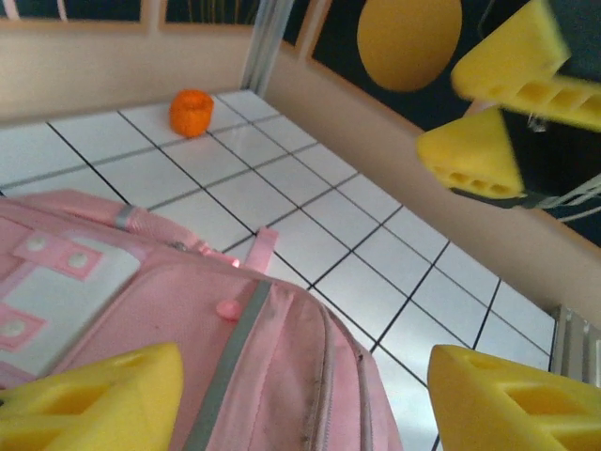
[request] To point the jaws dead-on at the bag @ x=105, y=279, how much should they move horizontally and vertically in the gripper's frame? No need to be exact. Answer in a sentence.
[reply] To line the gripper up with the bag @ x=105, y=279 in its own frame, it should move 14 cm left and 8 cm down.
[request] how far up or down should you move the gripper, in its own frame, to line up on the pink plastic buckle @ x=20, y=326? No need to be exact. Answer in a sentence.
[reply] For the arm to point straight at the pink plastic buckle @ x=20, y=326, its up/down shift in the end effector's frame is 8 cm down.
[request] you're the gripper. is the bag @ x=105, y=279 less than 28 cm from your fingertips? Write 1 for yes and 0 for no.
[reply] 1
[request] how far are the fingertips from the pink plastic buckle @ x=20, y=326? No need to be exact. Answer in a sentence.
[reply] The straight-line distance between the gripper tips and the pink plastic buckle @ x=20, y=326 is 22 cm.
